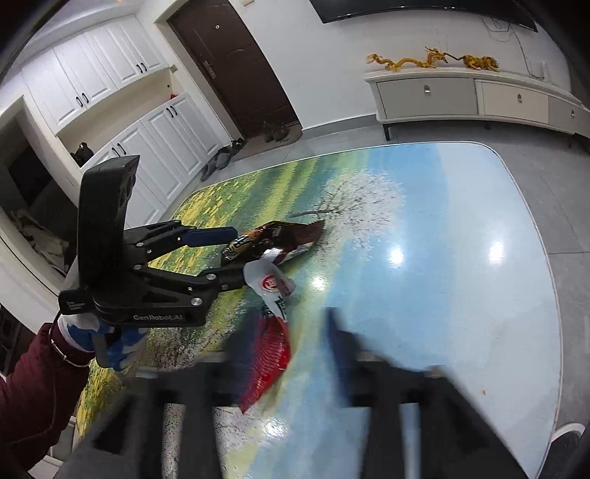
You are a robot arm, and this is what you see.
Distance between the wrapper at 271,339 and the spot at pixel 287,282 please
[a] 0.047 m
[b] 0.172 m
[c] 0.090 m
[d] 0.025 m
[a] 0.047 m
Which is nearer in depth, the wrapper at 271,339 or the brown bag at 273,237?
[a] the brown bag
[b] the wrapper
[b] the wrapper
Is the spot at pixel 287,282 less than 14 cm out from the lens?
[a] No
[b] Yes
[a] No
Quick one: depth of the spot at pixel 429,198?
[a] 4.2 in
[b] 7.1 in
[b] 7.1 in
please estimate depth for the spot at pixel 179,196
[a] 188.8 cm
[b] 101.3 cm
[a] 188.8 cm
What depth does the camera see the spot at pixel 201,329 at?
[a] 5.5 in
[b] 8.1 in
[b] 8.1 in
